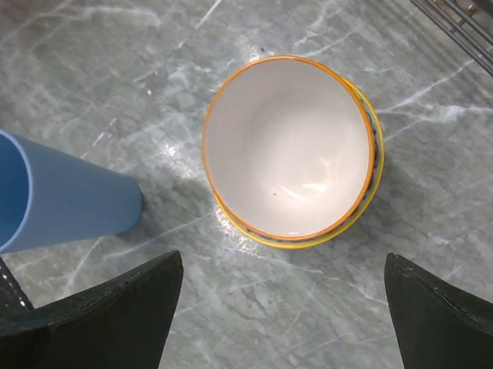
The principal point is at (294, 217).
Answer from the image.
Locate the cup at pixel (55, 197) in 3D relative to the camera. Output x, y, z in centimetres, where the axes are x right, y down, z forward.
[-16.5, -1.4, 24.7]
